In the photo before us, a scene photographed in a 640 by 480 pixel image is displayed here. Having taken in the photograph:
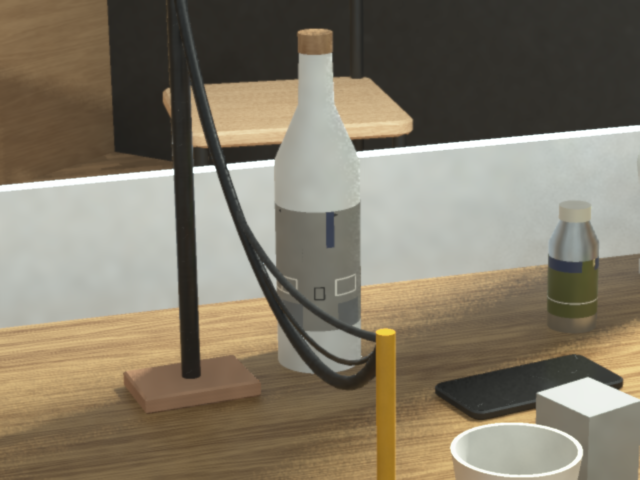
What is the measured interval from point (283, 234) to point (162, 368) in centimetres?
15.9

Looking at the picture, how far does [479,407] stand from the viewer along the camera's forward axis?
57.91 inches

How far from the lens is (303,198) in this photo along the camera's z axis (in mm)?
1524

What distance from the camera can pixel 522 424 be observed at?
1.238 metres

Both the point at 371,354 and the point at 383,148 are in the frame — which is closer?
the point at 371,354

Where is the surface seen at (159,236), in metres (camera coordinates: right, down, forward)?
(-0.166, -0.004, 1.816)

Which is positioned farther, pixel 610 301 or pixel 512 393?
pixel 610 301

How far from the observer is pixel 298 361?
1572 millimetres

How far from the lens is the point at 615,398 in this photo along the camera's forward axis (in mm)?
1323

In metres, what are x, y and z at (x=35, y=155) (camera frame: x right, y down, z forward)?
(-0.757, -0.225, 4.681)

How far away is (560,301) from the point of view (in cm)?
165.4

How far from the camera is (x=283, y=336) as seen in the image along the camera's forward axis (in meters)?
1.579

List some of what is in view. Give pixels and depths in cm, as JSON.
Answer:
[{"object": "phone", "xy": [519, 385], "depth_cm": 151.6}]

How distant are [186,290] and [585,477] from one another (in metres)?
0.389

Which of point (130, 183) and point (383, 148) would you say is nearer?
point (130, 183)

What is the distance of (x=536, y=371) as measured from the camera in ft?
5.073

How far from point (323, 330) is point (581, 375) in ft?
0.753

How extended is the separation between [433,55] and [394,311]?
2.618 meters
